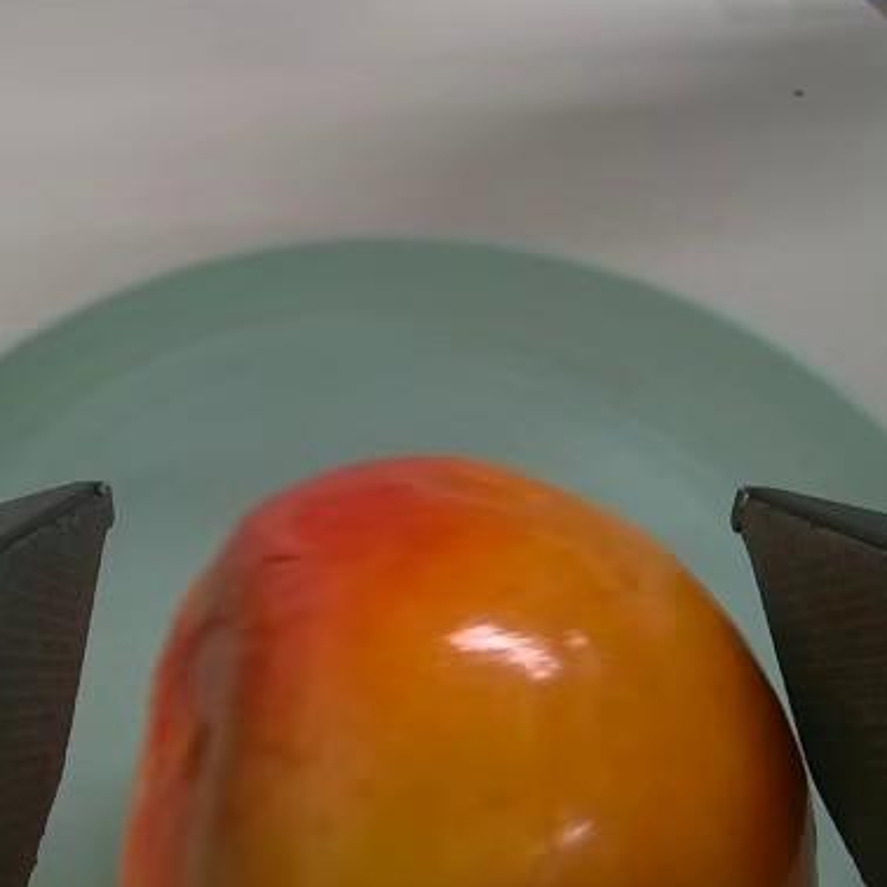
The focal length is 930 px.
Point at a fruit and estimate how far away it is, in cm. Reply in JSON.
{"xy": [470, 756], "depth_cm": 7.0}
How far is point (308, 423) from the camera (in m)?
0.196
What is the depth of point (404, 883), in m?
0.067
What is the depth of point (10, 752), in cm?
7.4
